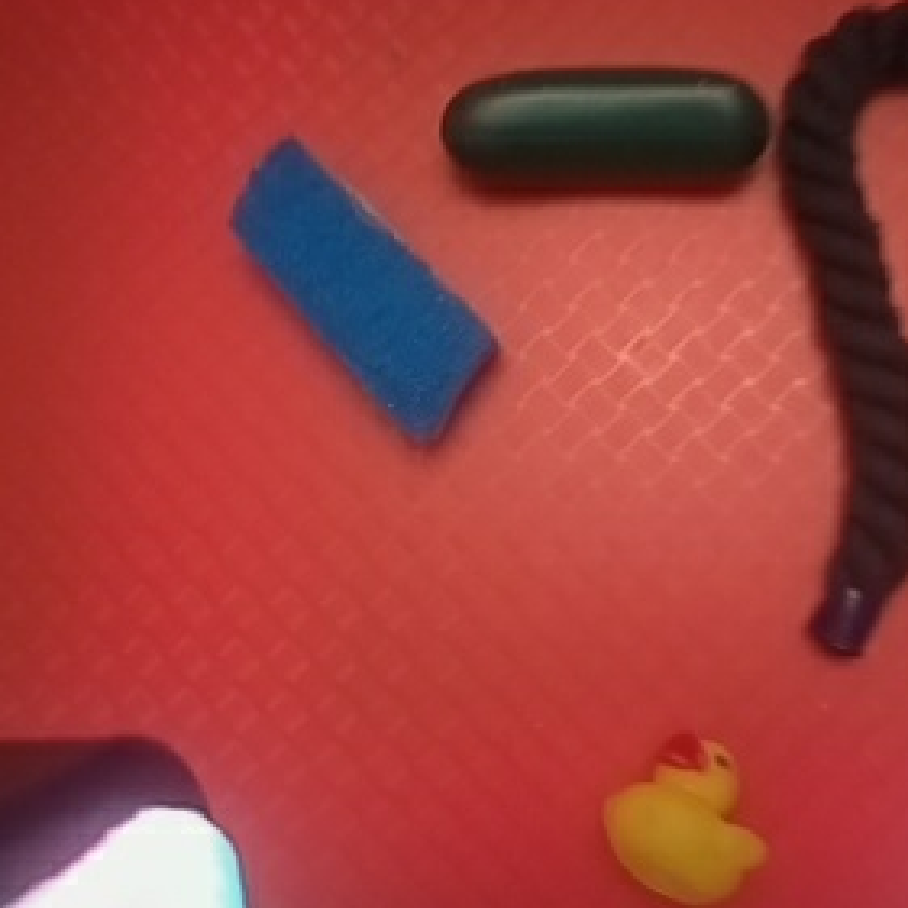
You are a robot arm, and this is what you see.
### Ignore everything else; how wide is the duck? Use centimeters. Digits only.
2.9

